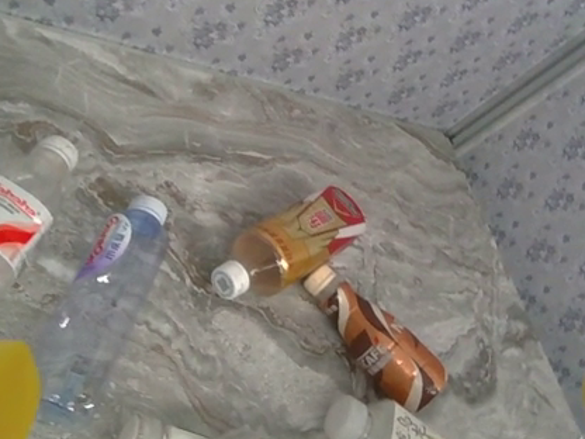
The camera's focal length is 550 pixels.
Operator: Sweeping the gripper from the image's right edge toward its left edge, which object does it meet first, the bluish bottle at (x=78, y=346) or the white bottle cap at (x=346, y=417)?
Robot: The white bottle cap.
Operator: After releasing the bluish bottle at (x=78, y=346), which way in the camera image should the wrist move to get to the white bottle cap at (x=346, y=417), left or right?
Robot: Right.
